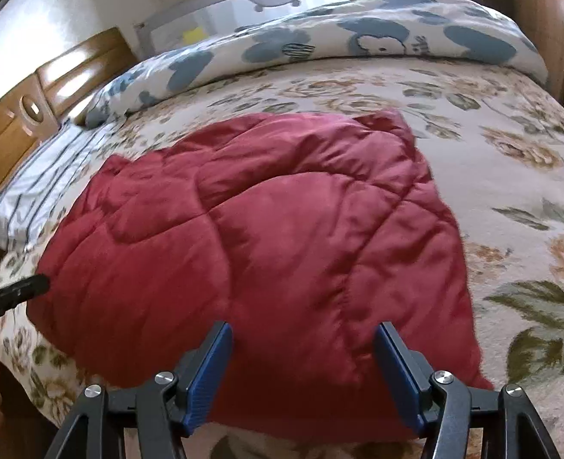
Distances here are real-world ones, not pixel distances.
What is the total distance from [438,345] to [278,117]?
0.819 ft

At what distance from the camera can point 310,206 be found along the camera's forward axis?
0.161 meters

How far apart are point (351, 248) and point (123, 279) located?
0.155m

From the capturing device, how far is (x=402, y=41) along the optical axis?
0.622 m

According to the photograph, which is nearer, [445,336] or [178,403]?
[178,403]

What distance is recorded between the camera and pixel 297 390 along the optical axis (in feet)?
0.368

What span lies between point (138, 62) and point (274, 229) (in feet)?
6.607

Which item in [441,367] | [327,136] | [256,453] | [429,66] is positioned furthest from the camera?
[429,66]

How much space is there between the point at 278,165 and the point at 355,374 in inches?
6.03

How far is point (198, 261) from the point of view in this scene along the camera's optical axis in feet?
0.508

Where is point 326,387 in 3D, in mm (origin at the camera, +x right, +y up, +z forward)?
(20, -75, 108)

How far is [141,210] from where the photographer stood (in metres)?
0.204

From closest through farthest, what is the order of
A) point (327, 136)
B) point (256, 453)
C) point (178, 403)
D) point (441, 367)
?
point (178, 403)
point (441, 367)
point (256, 453)
point (327, 136)

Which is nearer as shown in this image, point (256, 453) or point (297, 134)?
point (256, 453)

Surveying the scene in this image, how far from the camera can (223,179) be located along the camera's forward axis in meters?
0.202

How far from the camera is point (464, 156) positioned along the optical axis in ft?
1.025

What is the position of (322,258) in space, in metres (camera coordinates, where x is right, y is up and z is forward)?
(0.022, -0.015, 0.138)

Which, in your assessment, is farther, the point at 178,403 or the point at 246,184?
the point at 246,184

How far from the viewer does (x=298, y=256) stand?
5.56 inches

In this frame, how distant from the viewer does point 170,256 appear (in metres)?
0.163

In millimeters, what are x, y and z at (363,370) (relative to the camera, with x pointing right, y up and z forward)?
(38, -66, 107)

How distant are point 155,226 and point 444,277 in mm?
198

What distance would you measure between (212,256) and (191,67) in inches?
37.96
